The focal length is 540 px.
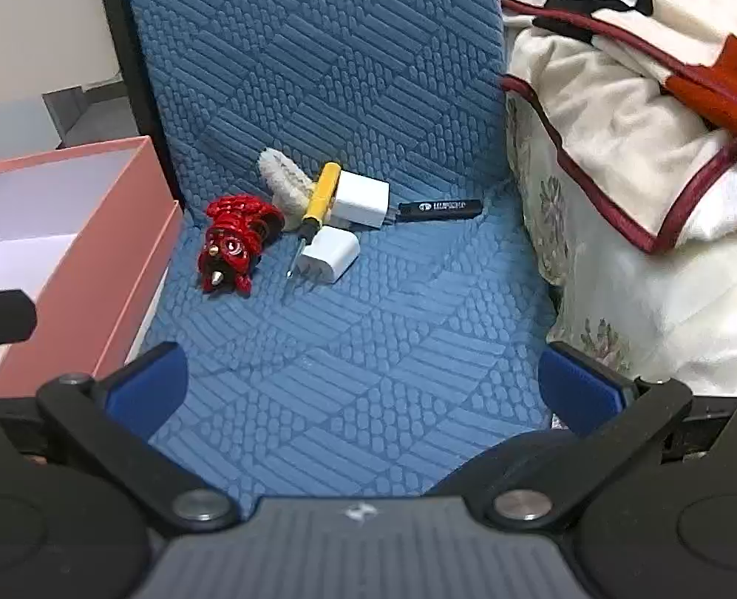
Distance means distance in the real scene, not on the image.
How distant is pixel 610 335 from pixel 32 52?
61.5 centimetres

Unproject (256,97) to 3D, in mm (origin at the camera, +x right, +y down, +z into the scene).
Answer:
(-112, -198, 509)

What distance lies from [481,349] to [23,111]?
0.967 meters

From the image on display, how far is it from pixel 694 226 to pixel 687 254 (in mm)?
17

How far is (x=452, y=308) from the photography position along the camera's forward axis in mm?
452

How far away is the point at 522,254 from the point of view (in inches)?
19.05

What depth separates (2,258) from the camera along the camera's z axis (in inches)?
23.59

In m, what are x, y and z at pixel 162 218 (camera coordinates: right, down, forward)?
(-0.215, -0.080, 0.540)

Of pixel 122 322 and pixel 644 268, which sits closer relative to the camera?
pixel 644 268

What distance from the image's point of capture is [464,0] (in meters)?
0.436

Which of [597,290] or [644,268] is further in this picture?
[597,290]

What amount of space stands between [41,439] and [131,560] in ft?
0.133

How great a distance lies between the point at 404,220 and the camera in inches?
21.39

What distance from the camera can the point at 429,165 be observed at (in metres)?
0.549

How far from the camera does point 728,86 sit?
27.3 cm

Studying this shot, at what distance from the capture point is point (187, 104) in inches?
19.92

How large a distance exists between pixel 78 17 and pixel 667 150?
1.782ft

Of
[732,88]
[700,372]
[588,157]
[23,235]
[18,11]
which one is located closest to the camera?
[700,372]

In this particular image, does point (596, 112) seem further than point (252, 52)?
No

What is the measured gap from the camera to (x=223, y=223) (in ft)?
1.639

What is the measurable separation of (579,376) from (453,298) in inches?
13.96

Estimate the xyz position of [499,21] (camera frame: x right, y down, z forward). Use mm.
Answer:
(123, -252, 447)

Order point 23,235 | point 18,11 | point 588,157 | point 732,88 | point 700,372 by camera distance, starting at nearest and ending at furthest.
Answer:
point 700,372 → point 732,88 → point 588,157 → point 18,11 → point 23,235
